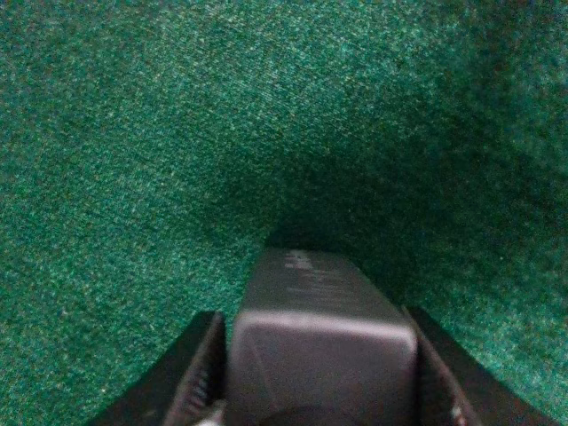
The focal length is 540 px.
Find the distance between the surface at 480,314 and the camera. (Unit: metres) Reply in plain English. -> Roughly 0.198 m.
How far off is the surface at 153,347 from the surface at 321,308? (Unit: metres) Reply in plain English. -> Around 0.121 m, point to point.
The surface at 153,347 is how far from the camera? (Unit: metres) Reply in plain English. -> The camera is 0.204 m from the surface at 153,347.
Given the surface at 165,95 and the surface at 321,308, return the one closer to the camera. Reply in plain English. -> The nearer one is the surface at 321,308.
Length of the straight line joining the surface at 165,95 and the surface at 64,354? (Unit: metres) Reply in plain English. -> I'd say 0.104 m.
